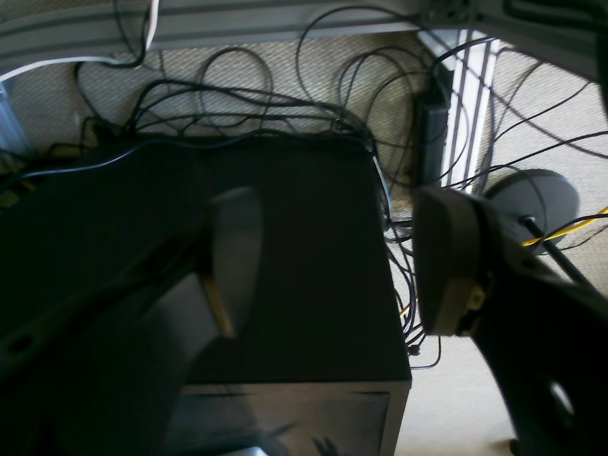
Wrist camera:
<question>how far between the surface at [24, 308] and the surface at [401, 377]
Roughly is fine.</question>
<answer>around 333 mm</answer>
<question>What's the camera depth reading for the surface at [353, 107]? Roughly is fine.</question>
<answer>around 618 mm</answer>
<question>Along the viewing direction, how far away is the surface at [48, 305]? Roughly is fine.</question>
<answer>around 335 mm</answer>
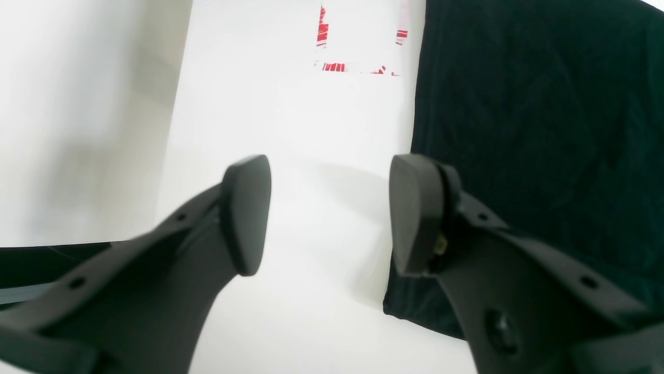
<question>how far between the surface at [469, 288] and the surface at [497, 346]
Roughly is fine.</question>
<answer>around 15 mm</answer>
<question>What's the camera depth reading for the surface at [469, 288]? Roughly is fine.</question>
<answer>around 79 mm</answer>
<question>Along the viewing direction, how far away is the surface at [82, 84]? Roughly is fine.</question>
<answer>around 371 mm</answer>
